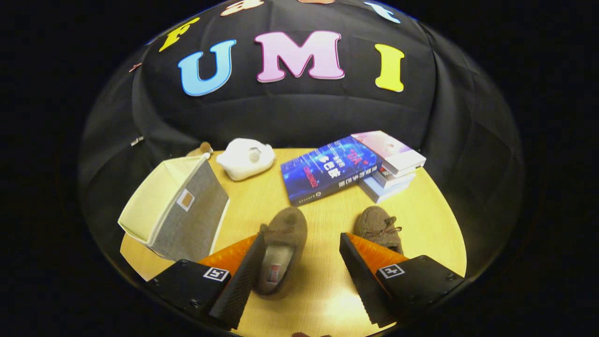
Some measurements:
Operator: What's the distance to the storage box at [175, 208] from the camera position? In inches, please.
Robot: 7.8
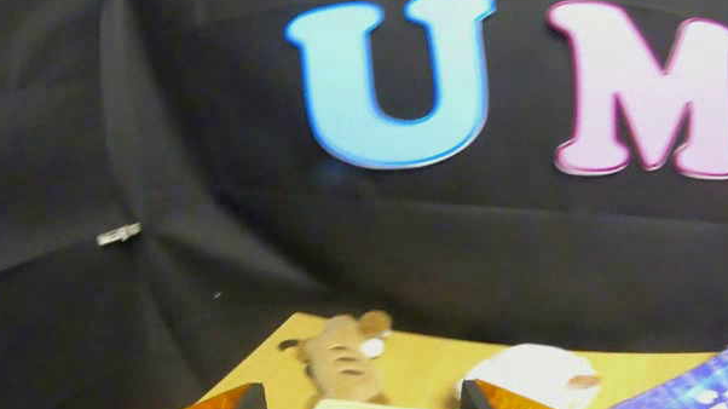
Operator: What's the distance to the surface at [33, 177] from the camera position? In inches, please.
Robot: 23.7
